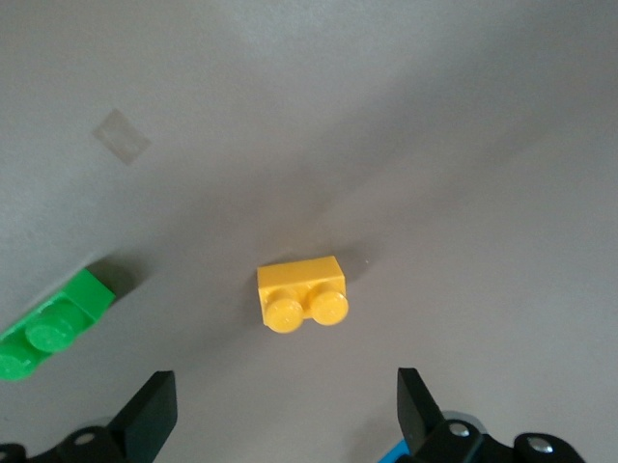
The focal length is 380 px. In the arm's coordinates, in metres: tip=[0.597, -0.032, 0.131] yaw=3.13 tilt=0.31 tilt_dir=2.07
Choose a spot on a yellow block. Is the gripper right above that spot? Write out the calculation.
Yellow block: at (301, 289)
Where the gripper would land: (271, 255)
Gap right in the picture ≈ 0.019 m
Gap up in the picture ≈ -0.014 m
Picture right, in the arm's axes = (cos(yaw), sin(yaw)) = (cos(3.13), sin(3.13)) = (-1.000, 0.012)
Picture up, in the arm's axes = (-sin(yaw), cos(yaw)) = (-0.012, -1.000)
Move = gap right × picture right + gap up × picture up = 0.019 × (-1.000, 0.012) + (-0.014) × (-0.012, -1.000) = (-0.019, 0.014) m
Goal = tip + move = (0.597, -0.032) + (-0.019, 0.014) = (0.578, -0.018) m
Distance to move = √((-0.019)² + 0.014²) = 0.024 m
Lined up (within 0.02 m)? 0.024 ≥ 0.02, so no
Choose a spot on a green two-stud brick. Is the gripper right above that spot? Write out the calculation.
Green two-stud brick: at (54, 323)
Where the gripper would land: (271, 255)
Gap right in the picture ≈ -0.135 m
Gap up in the picture ≈ -0.011 m
Picture right, in the arm's axes = (cos(yaw), sin(yaw)) = (cos(3.13), sin(3.13)) = (-1.000, 0.012)
Picture up, in the arm's axes = (-sin(yaw), cos(yaw)) = (-0.012, -1.000)
Move = gap right × picture right + gap up × picture up = -0.135 × (-1.000, 0.012) + (-0.011) × (-0.012, -1.000) = (0.135, 0.009) m
Goal = tip + move = (0.597, -0.032) + (0.135, 0.009) = (0.732, -0.023) m
Distance to move = √(0.135² + 0.009²) = 0.135 m
Lined up (within 0.02 m)? 0.135 ≥ 0.02, so no
